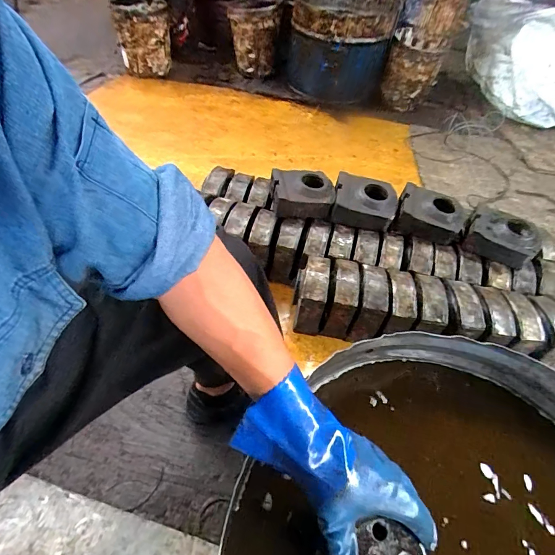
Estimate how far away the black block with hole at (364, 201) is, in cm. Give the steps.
Opposite edges: (335, 197), (396, 211)
Actual span ≈ 19.4 cm
Span in pixels = sqrt((396 - 335)^2 + (211 - 197)^2) = 63 px
Focal length ≈ 360 px
Distance from the camera = focal length * actual span / span in pixels = 360 * 19.4 / 63 = 110.9 cm
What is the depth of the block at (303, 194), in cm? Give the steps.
Opposite edges: (272, 194), (335, 194)
Actual span ≈ 19.5 cm
Span in pixels = 335 - 272 = 63 px
Distance from the camera = focal length * actual span / span in pixels = 360 * 19.5 / 63 = 111.4 cm
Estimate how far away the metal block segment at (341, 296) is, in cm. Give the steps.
Opposite edges: (350, 261), (335, 338)
Actual span ≈ 22.1 cm
Span in pixels = sqrt((350 - 335)^2 + (338 - 261)^2) = 78 px
Distance from the camera = focal length * actual span / span in pixels = 360 * 22.1 / 78 = 102.0 cm
